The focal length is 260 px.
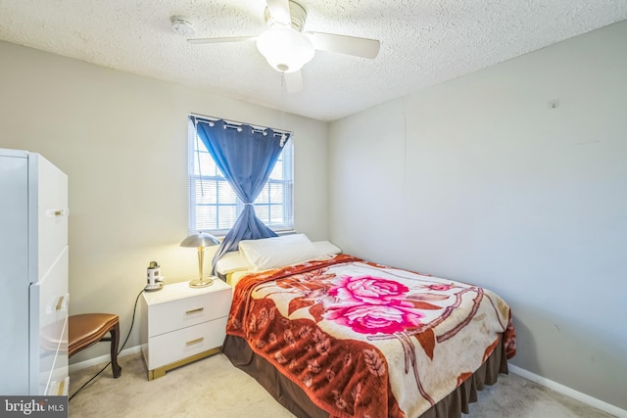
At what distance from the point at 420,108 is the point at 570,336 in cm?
215

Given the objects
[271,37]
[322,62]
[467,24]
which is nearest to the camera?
[271,37]

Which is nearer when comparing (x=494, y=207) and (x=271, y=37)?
(x=271, y=37)

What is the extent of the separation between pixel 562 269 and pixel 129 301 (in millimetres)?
3357

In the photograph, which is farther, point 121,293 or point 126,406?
point 121,293

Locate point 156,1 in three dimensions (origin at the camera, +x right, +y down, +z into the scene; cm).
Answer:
(-87, -115, 146)

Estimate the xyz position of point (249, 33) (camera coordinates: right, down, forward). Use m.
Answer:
(-0.42, -1.16, 1.74)

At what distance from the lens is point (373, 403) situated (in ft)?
3.76

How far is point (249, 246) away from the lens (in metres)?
2.67

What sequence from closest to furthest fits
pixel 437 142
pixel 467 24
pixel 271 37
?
pixel 271 37, pixel 467 24, pixel 437 142

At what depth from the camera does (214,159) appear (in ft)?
8.76

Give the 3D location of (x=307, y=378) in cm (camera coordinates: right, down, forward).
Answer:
(-3, 93, 145)

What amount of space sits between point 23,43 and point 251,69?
1.55 meters

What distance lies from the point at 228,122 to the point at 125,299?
6.19 feet

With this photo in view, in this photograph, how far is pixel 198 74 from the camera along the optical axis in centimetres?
227

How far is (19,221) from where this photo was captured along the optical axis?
3.02ft

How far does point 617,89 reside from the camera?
1.64 m

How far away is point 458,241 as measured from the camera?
7.79 ft

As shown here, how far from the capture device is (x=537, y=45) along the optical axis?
6.14 ft

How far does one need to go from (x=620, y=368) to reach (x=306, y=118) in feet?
11.2

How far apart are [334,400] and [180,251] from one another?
6.27 ft

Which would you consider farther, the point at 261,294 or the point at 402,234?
the point at 402,234

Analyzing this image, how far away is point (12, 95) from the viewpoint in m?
1.85
